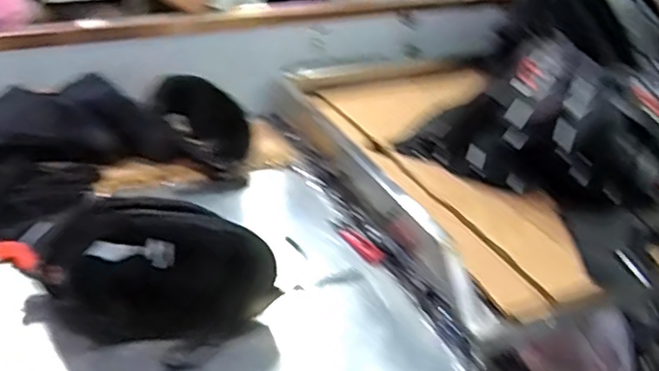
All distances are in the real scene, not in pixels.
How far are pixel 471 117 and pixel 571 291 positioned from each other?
30.8 centimetres

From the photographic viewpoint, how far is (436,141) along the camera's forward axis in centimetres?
86.9

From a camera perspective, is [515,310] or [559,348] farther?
[559,348]

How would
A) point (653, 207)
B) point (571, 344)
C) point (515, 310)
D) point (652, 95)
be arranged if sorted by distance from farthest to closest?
point (571, 344), point (652, 95), point (653, 207), point (515, 310)

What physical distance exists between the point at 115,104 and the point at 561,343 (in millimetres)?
839

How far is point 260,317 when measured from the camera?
2.032 ft

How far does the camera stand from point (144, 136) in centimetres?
86.9

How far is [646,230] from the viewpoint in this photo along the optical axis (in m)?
0.682

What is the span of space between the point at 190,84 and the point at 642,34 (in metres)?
0.747

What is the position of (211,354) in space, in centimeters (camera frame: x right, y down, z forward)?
(-11.6, 16.5, 57.3)

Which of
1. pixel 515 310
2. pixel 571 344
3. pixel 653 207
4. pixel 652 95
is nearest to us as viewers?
pixel 515 310

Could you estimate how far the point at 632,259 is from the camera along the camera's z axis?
2.119ft

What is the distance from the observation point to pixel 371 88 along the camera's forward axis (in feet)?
3.621

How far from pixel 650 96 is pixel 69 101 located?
805mm

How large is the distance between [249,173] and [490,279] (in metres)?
0.386

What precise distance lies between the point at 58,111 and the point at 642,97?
80.8cm

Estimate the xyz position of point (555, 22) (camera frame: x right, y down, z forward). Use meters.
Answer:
(0.384, -0.276, 0.989)

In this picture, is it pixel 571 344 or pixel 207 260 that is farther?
pixel 571 344

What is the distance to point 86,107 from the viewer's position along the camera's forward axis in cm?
84.3

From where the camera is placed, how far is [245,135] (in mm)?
877

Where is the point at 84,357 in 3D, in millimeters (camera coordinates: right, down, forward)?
(-238, 167, 569)

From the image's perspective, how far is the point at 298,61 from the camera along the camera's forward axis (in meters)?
1.099

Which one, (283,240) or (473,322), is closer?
(473,322)
